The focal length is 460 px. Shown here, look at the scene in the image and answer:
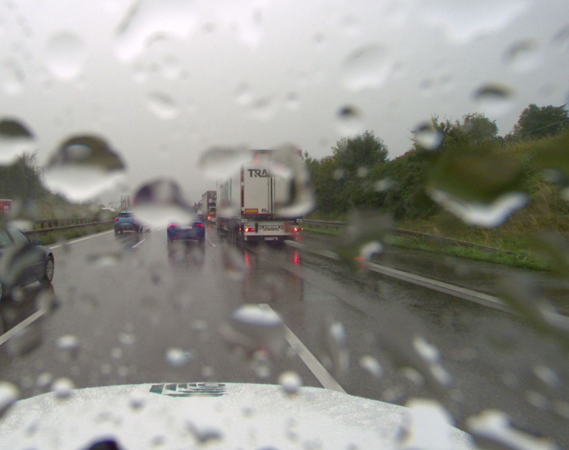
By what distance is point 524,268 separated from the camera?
1362 centimetres

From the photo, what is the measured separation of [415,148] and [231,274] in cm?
1464

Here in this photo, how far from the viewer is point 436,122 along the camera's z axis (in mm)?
28561

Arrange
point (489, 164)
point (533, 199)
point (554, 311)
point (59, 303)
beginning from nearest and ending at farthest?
point (59, 303)
point (554, 311)
point (533, 199)
point (489, 164)

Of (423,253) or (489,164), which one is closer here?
(423,253)

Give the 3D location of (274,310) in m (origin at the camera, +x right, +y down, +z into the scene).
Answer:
(-0.24, 1.24, 7.08)

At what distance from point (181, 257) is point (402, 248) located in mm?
9100

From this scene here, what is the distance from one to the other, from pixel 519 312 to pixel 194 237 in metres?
14.4

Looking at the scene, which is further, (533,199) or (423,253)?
(533,199)

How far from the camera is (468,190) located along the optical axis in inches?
998

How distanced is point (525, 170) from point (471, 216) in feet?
9.26

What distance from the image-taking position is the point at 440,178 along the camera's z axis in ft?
85.8

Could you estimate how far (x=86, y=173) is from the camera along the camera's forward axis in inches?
2317

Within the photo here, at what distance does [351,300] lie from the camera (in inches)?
320

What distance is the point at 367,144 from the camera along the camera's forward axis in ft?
124

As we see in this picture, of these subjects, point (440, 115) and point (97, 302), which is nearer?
point (97, 302)

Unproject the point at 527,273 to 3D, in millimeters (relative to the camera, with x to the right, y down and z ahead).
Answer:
(6067, 1231, 13988)

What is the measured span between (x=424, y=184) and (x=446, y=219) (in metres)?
2.84

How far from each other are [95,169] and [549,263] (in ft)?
187

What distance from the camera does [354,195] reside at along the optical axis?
3547cm

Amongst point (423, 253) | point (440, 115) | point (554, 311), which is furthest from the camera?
point (440, 115)

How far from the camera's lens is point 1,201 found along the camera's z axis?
44.4 meters

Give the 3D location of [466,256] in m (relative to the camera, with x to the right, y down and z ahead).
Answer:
(5.36, 0.92, 16.19)
